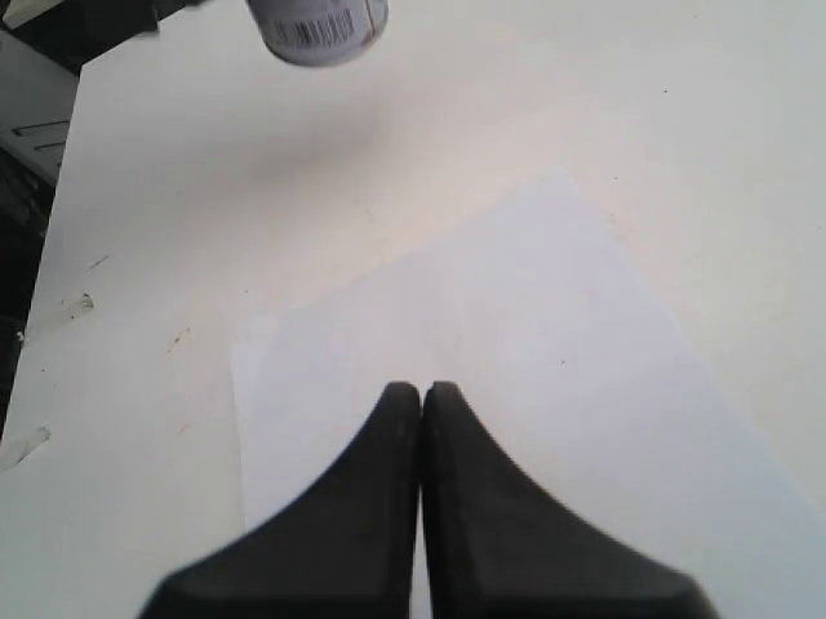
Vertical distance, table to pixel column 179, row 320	0.0 inches
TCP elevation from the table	6.1 inches
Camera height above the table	10.2 inches
